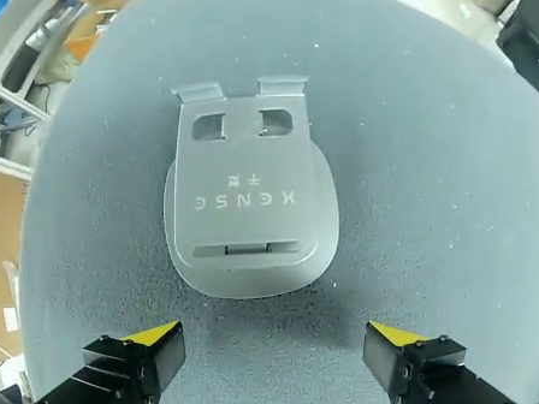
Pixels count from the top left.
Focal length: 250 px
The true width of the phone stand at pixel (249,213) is 3 inches.
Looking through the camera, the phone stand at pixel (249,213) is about 4 inches away.
